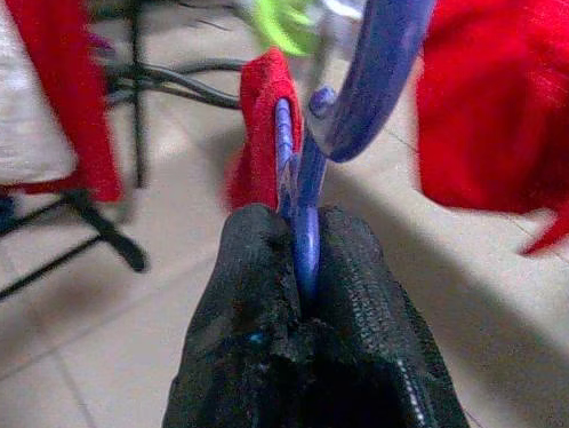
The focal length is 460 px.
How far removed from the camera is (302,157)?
2.93 inches

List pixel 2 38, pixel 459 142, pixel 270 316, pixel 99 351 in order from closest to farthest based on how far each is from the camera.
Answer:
pixel 270 316 → pixel 459 142 → pixel 2 38 → pixel 99 351

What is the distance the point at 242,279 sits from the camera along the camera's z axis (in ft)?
0.217

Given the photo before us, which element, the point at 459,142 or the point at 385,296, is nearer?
the point at 385,296

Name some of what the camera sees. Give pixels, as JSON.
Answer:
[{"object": "purple-blue hanger", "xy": [374, 50]}]

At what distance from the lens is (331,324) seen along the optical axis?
0.209 ft

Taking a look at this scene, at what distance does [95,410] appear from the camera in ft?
2.507

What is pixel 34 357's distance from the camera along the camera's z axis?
797mm

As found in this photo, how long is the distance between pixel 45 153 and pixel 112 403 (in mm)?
429

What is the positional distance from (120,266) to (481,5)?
82.4 centimetres

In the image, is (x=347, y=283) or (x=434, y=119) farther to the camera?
(x=434, y=119)

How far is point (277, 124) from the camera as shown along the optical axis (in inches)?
5.10

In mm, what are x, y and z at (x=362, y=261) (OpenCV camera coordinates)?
(12, 7, 70)

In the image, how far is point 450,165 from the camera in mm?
384

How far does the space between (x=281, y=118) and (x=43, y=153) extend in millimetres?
656

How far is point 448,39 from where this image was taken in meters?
0.338

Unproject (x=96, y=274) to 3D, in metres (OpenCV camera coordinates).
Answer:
(-0.382, 0.121, 0.918)

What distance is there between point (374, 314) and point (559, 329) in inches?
45.48
